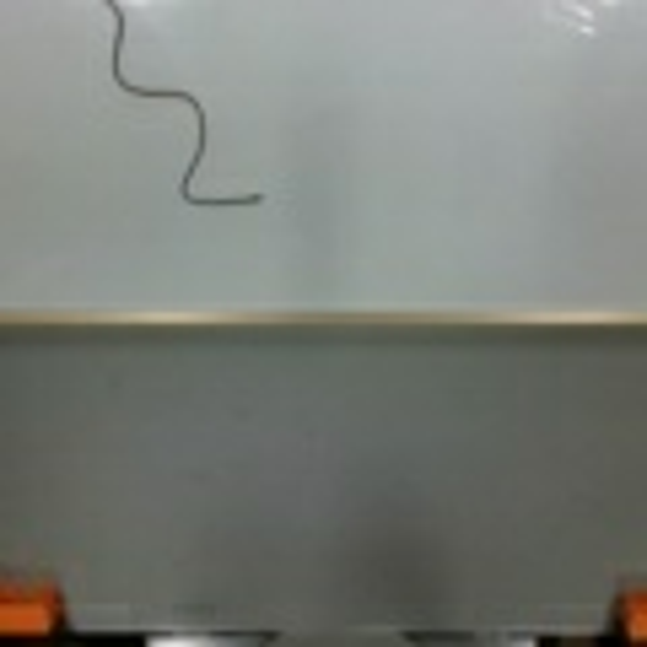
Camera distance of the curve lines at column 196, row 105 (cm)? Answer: Approximately 28.9 cm
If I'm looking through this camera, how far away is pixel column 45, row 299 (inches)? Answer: Approximately 12.6 in
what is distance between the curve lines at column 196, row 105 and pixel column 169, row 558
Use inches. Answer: Approximately 7.8 in
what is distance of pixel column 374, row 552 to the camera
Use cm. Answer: Approximately 36.8 cm
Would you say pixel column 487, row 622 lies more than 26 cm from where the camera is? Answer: Yes
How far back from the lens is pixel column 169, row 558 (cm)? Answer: Approximately 36.8 cm
